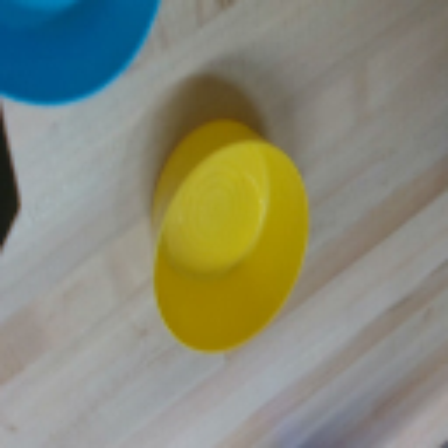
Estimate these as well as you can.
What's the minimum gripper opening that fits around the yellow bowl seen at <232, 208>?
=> Roughly 106 mm.
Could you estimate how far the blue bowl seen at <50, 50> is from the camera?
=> Roughly 221 mm.
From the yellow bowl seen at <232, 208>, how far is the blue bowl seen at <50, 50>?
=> Roughly 147 mm.
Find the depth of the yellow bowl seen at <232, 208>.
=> Roughly 318 mm.
